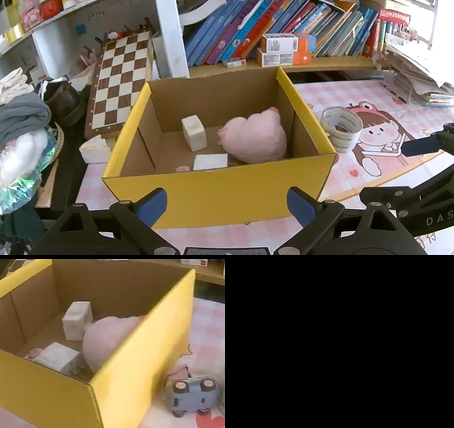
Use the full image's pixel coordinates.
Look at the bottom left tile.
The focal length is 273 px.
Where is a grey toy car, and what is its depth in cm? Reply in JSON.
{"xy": [191, 395], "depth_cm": 28.5}
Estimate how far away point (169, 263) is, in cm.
50.4
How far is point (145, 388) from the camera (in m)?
0.278
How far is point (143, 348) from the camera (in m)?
0.239
